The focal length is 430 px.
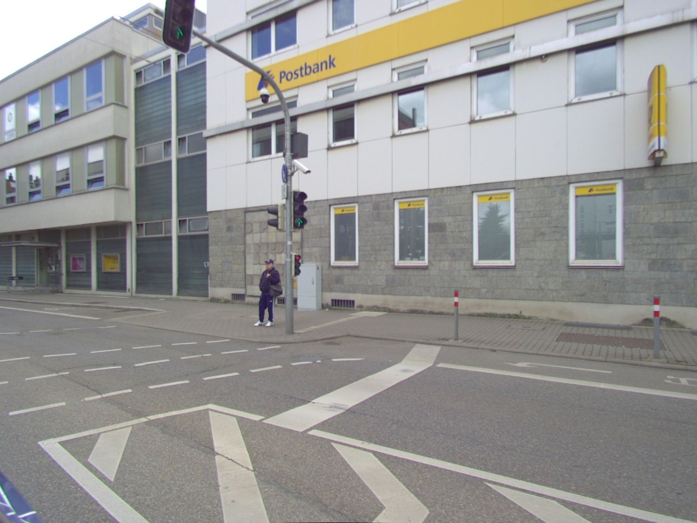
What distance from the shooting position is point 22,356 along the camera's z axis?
7482mm

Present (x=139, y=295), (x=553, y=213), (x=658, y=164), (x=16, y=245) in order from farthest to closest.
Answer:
(x=16, y=245) > (x=139, y=295) > (x=553, y=213) > (x=658, y=164)

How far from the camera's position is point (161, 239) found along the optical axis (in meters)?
20.0

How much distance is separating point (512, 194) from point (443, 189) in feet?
5.81

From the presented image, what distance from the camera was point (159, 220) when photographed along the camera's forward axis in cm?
2031

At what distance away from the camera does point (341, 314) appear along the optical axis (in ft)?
43.2

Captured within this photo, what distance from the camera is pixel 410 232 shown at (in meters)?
12.7

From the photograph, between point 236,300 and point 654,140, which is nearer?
point 654,140

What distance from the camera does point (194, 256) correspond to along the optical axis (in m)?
19.0

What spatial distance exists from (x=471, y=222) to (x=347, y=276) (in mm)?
4115

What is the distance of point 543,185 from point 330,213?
20.5 ft

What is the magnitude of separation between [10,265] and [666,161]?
36.0 metres

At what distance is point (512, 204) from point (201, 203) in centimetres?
1303

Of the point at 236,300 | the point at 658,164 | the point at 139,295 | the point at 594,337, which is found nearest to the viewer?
the point at 594,337

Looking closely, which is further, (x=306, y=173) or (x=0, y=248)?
(x=0, y=248)

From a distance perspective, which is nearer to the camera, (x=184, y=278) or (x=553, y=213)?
(x=553, y=213)

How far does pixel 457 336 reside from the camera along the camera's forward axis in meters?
9.14

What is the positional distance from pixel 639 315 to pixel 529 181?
12.4 ft

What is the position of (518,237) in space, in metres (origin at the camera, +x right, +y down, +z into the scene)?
(4.24, -0.58, 10.95)

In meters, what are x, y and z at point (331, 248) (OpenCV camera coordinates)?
(-0.55, -0.40, 13.97)

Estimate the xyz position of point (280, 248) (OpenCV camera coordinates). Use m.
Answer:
(-2.37, -0.45, 15.00)

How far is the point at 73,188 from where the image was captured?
22969mm

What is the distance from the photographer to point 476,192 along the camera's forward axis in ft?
37.9
